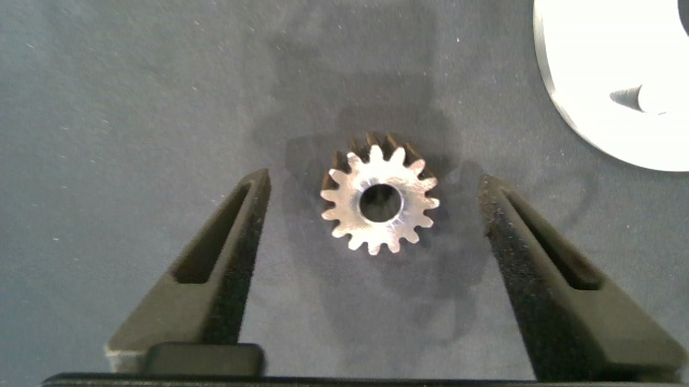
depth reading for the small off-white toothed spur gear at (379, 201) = 138 mm
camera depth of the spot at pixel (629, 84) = 127 mm
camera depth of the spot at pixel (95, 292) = 167 mm
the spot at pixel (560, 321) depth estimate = 74 mm
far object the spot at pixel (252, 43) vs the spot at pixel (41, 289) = the spot at pixel (41, 289)
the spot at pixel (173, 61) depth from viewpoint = 130 mm
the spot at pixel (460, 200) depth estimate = 153 mm
